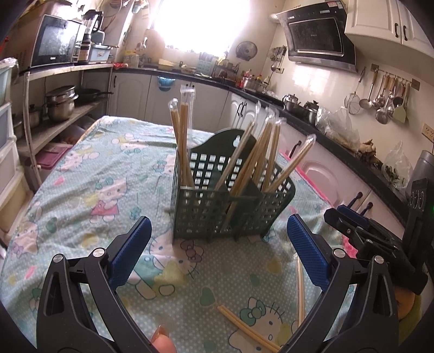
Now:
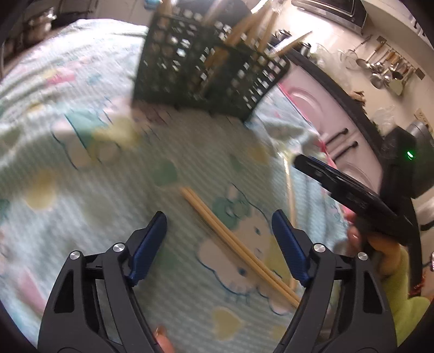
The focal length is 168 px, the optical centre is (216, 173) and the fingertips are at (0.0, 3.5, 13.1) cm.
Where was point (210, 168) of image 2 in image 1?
[236, 289]
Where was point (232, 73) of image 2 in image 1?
[247, 212]
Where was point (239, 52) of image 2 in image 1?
[250, 198]
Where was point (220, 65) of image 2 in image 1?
[236, 208]
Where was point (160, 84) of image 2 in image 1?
[193, 229]
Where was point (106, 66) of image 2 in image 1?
[142, 196]
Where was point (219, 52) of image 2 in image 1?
[234, 202]
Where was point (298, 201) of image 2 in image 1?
[307, 292]
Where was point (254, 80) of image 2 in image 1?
[266, 210]
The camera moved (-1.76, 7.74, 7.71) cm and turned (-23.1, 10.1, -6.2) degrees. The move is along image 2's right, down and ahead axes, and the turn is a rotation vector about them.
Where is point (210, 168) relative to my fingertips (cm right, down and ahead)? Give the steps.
Same point in image 1: (236, 289)
Lens distortion: too large to triangulate
Depth by eye ≈ 16.2 cm
Right of the camera = (x - centre x) · depth / focal length = (210 - 216) · 16.2 / 168 = -0.6 cm
Down from the camera = (y - centre y) · depth / focal length = (168 - 173) · 16.2 / 168 = -0.5 cm
From the fingertips = (right, down, depth) - fingertips = (-0.6, -0.5, 16.2) - (0.0, 3.5, 13.1) = (-0.6, -4.0, 3.1) cm
Would the fingertips close on that exact spot? no
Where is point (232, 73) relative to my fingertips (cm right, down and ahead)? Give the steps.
Same point in image 1: (247, 212)
Lens distortion: too large to triangulate
Depth by eye ≈ 17.0 cm
Right of the camera ≈ 1.8 cm
Down from the camera ≈ -11.6 cm
From the fingertips = (right, down, depth) - fingertips = (1.8, -11.6, 17.0) - (0.0, 3.5, 13.1) = (1.8, -15.1, 3.9) cm
Would the fingertips close on that exact spot? no
